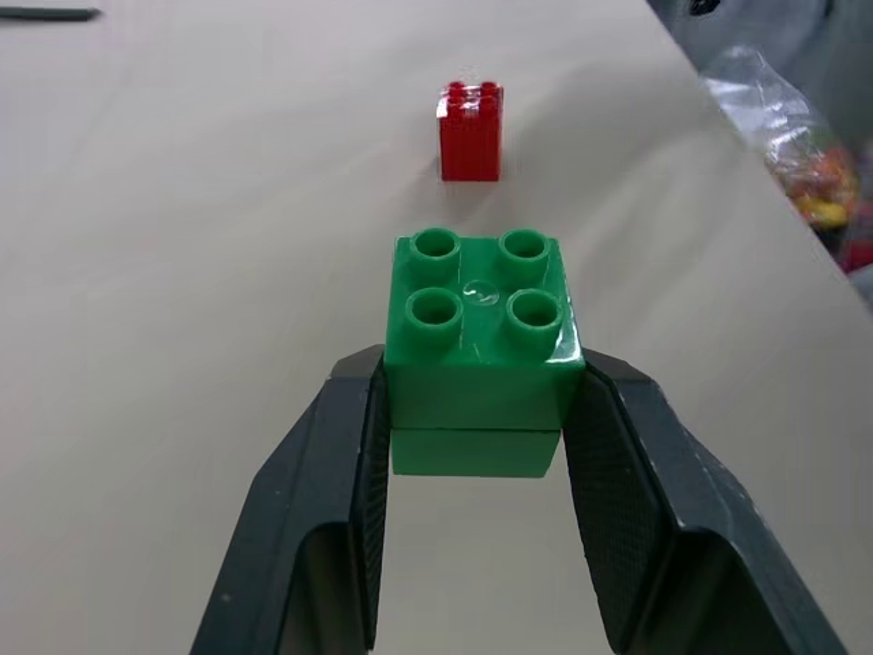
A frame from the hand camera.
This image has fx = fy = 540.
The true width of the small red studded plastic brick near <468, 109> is 31 millimetres.
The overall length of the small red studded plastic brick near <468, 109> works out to 48 millimetres.
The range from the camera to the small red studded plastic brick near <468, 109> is 269 millimetres.
